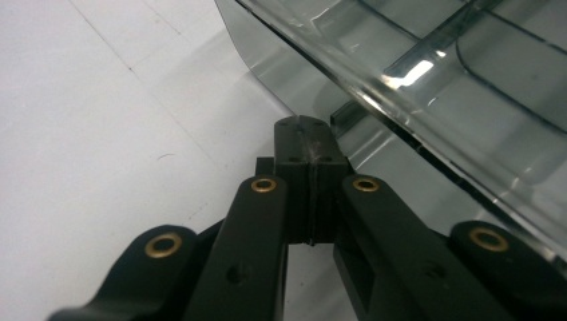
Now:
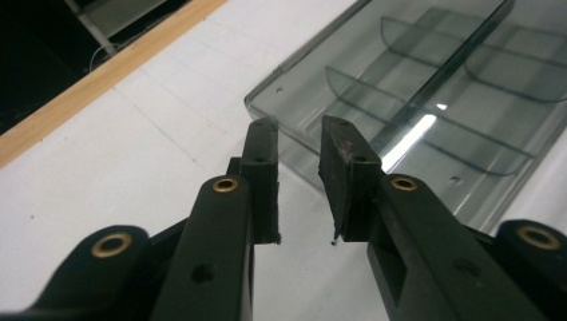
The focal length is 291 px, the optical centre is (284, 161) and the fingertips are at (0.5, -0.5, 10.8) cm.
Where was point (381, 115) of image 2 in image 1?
[414, 29]
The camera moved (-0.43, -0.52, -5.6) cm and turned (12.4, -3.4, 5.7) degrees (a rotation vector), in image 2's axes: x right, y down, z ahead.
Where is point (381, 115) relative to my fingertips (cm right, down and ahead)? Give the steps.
Same point in image 1: (414, 29)
Lens distortion: small
Without the rotation = (414, 29) rotated by (-12.4, 3.4, -5.7) degrees = (414, 85)
Parallax in x = 414 - 381 = 33 px
Pixels from centre = 414 - 284 = 130 px
Depth = (focal length · move right - pixels from centre · move ahead) / parallax = (291 · (-0.43) - 130 · (-5.6)) / 33 = (-125.13 - (-728)) / 33 = 602.87 / 33 = 18.3 cm
Right of the camera = (x - centre x) · depth / focal length = (381 - 284) · 18.3 / 291 = 6.1 cm
Down from the camera = (y - centre y) · depth / focal length = (115 - 161) · 18.3 / 291 = -2.9 cm
From the fingertips = (right, down, depth) - fingertips = (6.1, -2.9, 18.3) - (0.5, -0.5, 10.8) = (5.6, -2.4, 7.5) cm
Between the fingers? no
